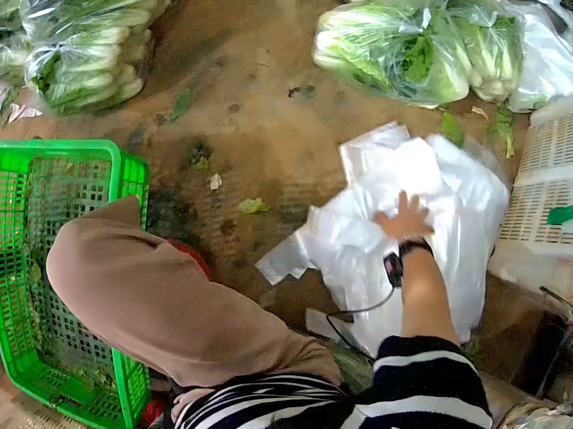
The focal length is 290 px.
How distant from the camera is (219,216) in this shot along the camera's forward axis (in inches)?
25.41

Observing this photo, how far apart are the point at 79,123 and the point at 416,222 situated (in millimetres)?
898

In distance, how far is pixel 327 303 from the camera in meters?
0.65

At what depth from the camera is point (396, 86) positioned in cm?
48.5

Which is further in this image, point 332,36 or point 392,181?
point 392,181

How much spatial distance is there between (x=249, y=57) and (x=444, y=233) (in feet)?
2.13

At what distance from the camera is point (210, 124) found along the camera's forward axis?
63.9cm

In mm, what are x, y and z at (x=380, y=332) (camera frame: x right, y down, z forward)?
(206, 264, 590)

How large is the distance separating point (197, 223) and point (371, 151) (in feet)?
1.41

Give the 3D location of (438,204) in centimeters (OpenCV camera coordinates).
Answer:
(36.4, -2.2, 63.4)

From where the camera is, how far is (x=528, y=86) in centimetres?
62.1

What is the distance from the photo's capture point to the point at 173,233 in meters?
0.64

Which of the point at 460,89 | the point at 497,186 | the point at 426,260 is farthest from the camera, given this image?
the point at 497,186

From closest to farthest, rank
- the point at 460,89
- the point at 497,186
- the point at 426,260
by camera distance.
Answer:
1. the point at 426,260
2. the point at 460,89
3. the point at 497,186

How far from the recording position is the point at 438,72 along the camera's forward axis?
473 mm

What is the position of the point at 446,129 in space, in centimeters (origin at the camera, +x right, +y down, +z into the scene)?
(42.4, -22.9, 67.2)

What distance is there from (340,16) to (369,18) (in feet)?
0.22

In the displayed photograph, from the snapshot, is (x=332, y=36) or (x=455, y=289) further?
(x=455, y=289)

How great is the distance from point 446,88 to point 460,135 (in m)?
0.23

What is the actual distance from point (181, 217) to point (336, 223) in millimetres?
352

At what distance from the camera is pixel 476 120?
0.68 m

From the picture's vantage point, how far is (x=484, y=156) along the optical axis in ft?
2.26

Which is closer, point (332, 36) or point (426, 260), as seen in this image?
point (426, 260)
